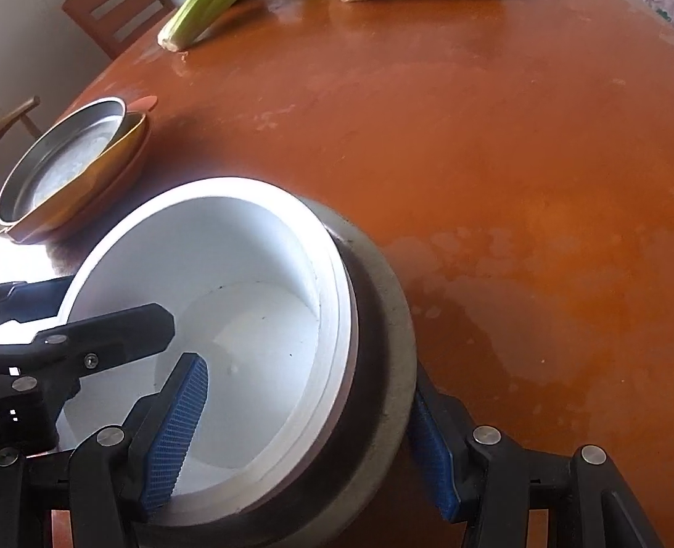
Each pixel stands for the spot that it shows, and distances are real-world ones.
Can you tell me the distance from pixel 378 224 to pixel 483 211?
53mm

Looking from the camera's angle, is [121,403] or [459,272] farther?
[459,272]

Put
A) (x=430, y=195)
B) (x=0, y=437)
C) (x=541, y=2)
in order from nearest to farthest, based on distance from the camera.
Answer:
(x=0, y=437)
(x=430, y=195)
(x=541, y=2)

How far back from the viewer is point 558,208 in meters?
0.170

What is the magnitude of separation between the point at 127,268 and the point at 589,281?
0.638 feet

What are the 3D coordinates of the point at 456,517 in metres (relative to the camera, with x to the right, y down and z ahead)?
(0.026, 0.050, 0.065)

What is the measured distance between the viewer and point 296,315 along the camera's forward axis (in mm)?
134

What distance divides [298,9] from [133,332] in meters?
0.432

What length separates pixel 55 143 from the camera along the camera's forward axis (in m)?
0.260

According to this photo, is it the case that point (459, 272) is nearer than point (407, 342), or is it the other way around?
point (407, 342)

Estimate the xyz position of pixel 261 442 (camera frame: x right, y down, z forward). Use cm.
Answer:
(-2.4, 5.6, 11.7)

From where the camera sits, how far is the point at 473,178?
0.190 m

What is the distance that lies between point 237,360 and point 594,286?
0.156 m

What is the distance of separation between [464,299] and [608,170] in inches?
5.05

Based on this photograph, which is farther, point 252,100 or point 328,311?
point 252,100

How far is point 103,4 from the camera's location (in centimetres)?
81.6

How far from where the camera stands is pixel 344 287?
0.091 meters

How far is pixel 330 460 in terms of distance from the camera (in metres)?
0.083

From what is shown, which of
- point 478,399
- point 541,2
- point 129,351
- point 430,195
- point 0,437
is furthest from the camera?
point 541,2

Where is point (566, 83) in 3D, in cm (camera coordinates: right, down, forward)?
(17.7, -14.0, 22.3)

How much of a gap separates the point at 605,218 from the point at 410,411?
0.154 meters

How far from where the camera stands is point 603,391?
0.121 meters

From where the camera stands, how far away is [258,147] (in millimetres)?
237
